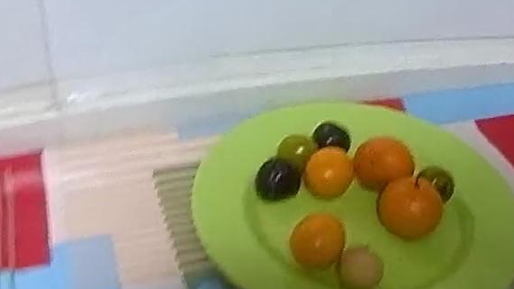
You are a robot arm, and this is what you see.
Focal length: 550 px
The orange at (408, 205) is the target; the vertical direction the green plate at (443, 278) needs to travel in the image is up.
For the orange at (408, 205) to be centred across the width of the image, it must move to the left.
